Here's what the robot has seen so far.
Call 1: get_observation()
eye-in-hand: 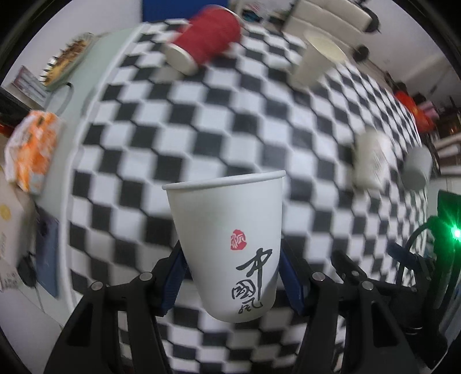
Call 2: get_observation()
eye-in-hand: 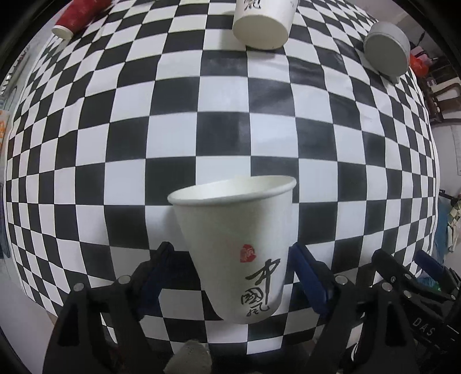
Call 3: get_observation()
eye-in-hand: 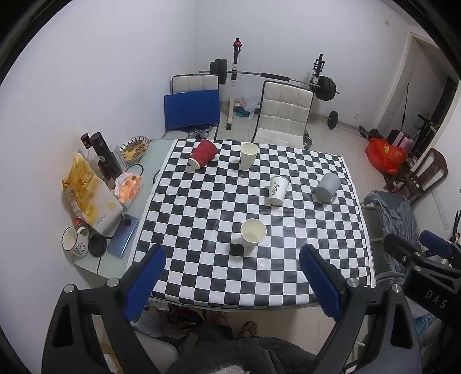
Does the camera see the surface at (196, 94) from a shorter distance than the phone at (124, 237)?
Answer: No.
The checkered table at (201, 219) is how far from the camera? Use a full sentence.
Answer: The depth at the checkered table at (201, 219) is 607 millimeters.
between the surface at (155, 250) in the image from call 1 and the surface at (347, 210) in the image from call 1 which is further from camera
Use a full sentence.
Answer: Seen from the camera, of the surface at (155, 250) in the image from call 1 and the surface at (347, 210) in the image from call 1 the further one is the surface at (347, 210) in the image from call 1.
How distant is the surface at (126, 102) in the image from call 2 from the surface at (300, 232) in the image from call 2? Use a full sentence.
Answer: A string stretched from the surface at (300, 232) in the image from call 2 to the surface at (126, 102) in the image from call 2 would measure 222 millimeters.
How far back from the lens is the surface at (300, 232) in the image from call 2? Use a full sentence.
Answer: From the lens, the surface at (300, 232) in the image from call 2 is about 162 millimeters away.
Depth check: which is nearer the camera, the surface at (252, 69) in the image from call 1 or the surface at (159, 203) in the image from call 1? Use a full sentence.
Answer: Between the surface at (159, 203) in the image from call 1 and the surface at (252, 69) in the image from call 1, the nearer to the camera turns out to be the surface at (159, 203) in the image from call 1.
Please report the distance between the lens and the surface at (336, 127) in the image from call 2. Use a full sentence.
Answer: From the lens, the surface at (336, 127) in the image from call 2 is about 163 millimeters away.
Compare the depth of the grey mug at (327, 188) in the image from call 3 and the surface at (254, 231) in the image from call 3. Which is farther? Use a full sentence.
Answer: Comparing the surface at (254, 231) in the image from call 3 and the grey mug at (327, 188) in the image from call 3, the more distant object is the grey mug at (327, 188) in the image from call 3.
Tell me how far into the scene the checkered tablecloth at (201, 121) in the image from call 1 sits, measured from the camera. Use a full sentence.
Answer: The checkered tablecloth at (201, 121) in the image from call 1 is at a depth of 214 millimeters.
